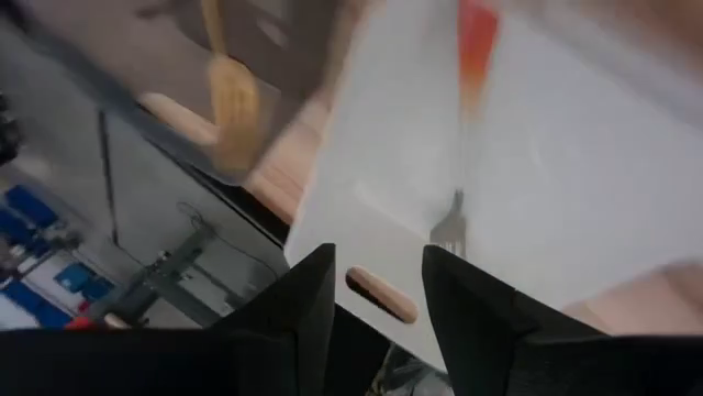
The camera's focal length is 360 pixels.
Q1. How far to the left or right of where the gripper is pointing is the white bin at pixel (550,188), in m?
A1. 0.096 m to the right to line up with the white bin at pixel (550,188).

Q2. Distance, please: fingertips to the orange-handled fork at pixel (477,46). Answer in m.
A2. Around 0.115 m, I'd say.

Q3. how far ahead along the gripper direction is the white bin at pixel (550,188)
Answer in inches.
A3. I'd say 3.3 in.

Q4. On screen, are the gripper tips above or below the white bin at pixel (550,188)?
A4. The gripper tips appear below the white bin at pixel (550,188) in the frame.

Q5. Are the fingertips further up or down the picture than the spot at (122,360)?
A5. The fingertips are further up in the picture.

